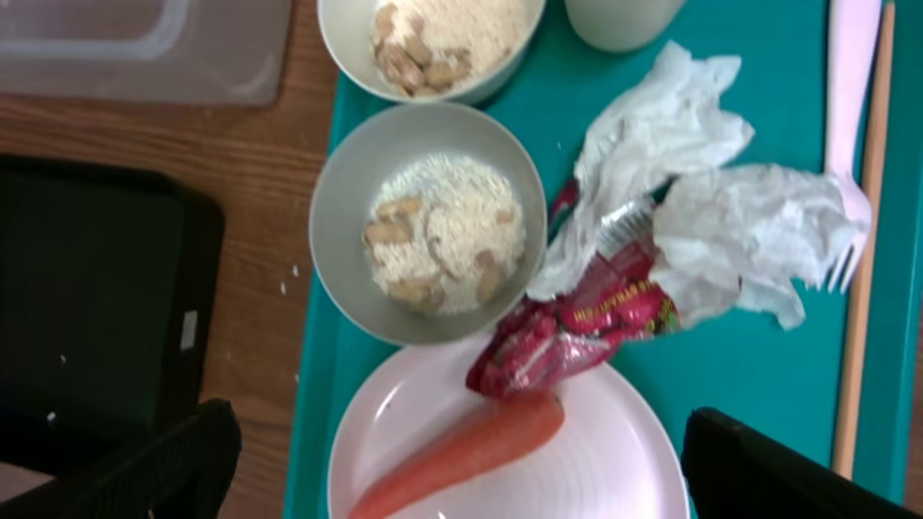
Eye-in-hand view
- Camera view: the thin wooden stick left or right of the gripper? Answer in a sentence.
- Pretty sure it's right.
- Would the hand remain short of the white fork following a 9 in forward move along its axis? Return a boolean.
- false
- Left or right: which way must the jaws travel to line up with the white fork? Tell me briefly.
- Right, I think.
